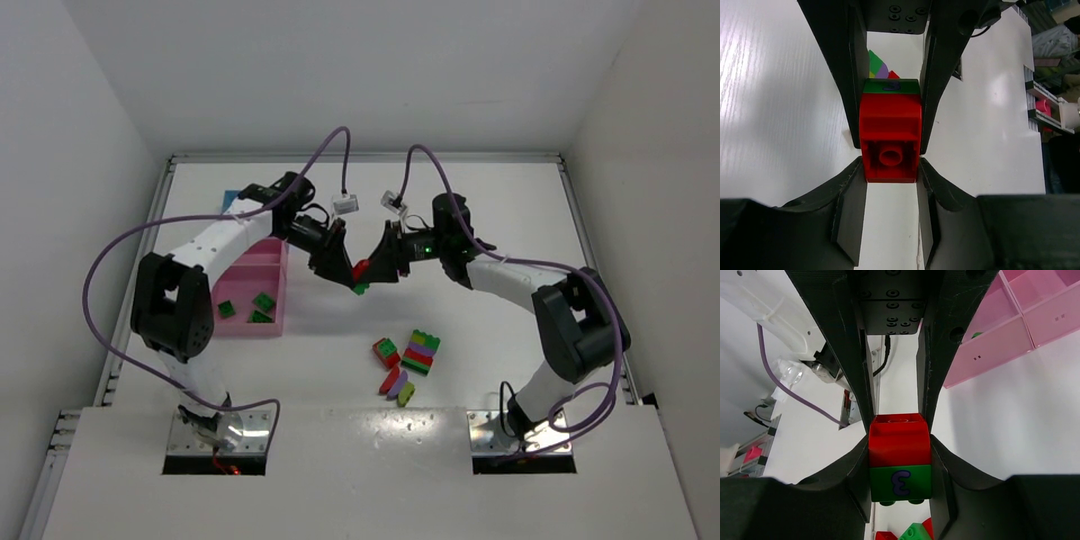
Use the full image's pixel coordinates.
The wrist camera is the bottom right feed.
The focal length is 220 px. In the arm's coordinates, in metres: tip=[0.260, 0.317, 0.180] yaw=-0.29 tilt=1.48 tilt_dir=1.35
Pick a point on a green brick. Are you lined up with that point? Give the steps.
Green brick: pixel (900, 481)
Going straight down, the gripper lands at: (899, 440)
Gap right in the image ≈ 0.013 m
Gap up in the image ≈ -0.034 m
Image right, in the arm's axes = (cos(yaw), sin(yaw)) = (cos(-0.29), sin(-0.29)) = (0.958, -0.286)
Image up, in the arm's axes = (-sin(yaw), cos(yaw)) = (0.286, 0.958)
Move = gap right × image right + gap up × image up = 0.013 × (0.958, -0.286) + (-0.034) × (0.286, 0.958) = (0.003, -0.036) m
Goal = tip + move = (0.260, 0.317) + (0.003, -0.036) = (0.263, 0.281) m
Length of the move = √(0.003² + (-0.036)²) = 0.036 m
Lined up (within 0.02 m)? 0.036 ≥ 0.02, so no
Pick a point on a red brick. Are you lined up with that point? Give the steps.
Red brick: pixel (900, 442)
Going straight down, the gripper lands at: (899, 440)
Gap right in the image ≈ 0.019 m
Gap up in the image ≈ -0.016 m
Image right, in the arm's axes = (cos(yaw), sin(yaw)) = (cos(-0.29), sin(-0.29)) = (0.958, -0.286)
Image up, in the arm's axes = (-sin(yaw), cos(yaw)) = (0.286, 0.958)
Move = gap right × image right + gap up × image up = 0.019 × (0.958, -0.286) + (-0.016) × (0.286, 0.958) = (0.014, -0.021) m
Goal = tip + move = (0.260, 0.317) + (0.014, -0.021) = (0.274, 0.296) m
Length of the move = √(0.014² + (-0.021)²) = 0.025 m
Lined up (within 0.02 m)? 0.025 ≥ 0.02, so no
